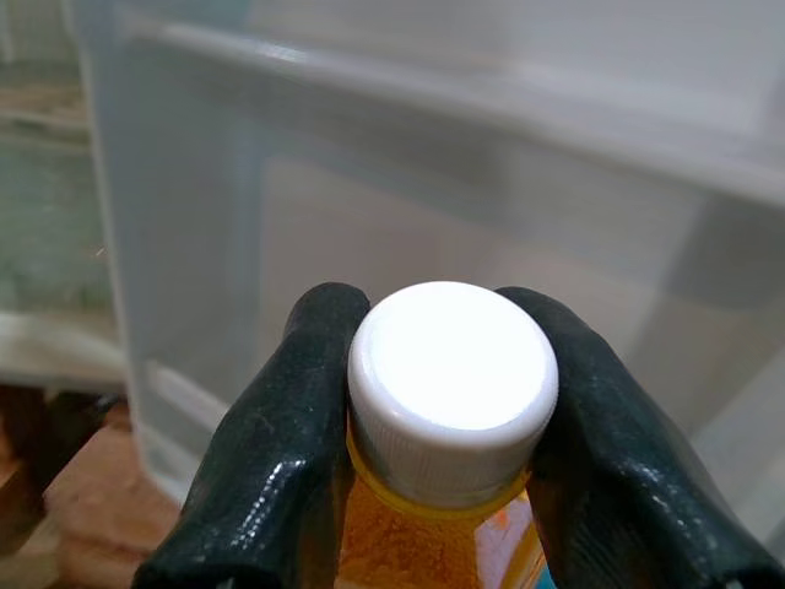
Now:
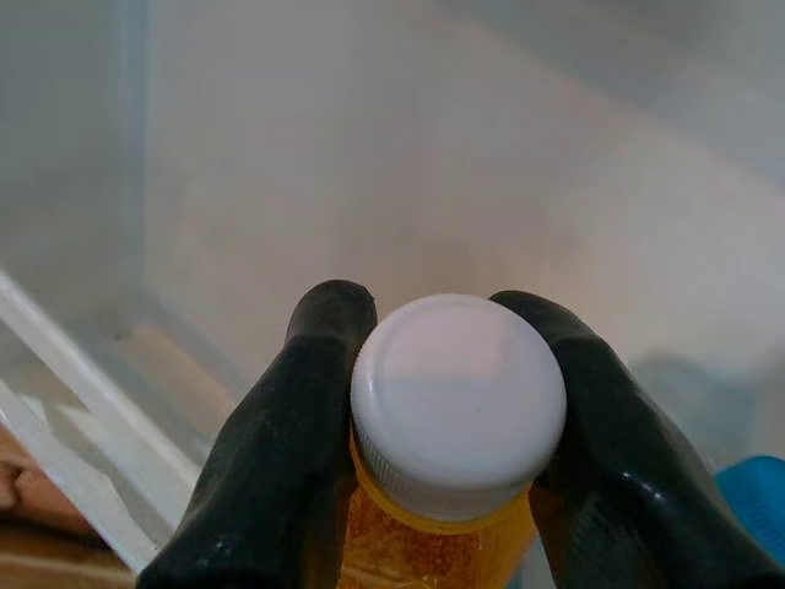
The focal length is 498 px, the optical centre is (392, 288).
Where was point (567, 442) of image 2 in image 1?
on the gripper
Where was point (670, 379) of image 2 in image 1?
hidden
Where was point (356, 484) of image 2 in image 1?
on the gripper
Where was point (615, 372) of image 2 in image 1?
on the gripper
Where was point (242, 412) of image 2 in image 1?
on the gripper
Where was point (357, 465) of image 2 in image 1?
on the gripper
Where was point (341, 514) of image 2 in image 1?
on the gripper
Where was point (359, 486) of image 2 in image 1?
on the gripper
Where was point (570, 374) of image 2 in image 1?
on the gripper
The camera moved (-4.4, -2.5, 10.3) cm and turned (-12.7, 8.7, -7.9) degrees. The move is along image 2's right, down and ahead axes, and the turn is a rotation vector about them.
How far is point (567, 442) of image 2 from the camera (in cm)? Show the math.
Match in image 1: it moves with the camera, so can't triangulate
Depth by eye ≈ 6.5 cm
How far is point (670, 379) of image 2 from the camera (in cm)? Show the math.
Match in image 1: hidden, so can't triangulate
Depth by eye ≈ 13.4 cm
